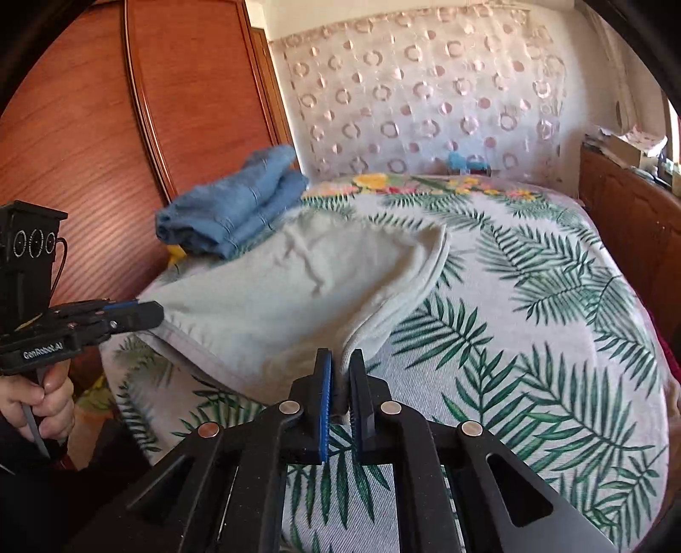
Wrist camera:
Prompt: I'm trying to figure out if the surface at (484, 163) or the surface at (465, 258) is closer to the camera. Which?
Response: surface at (465, 258)

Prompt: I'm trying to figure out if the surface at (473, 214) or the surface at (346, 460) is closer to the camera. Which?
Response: surface at (346, 460)

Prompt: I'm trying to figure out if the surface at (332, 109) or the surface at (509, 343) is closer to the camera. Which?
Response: surface at (509, 343)

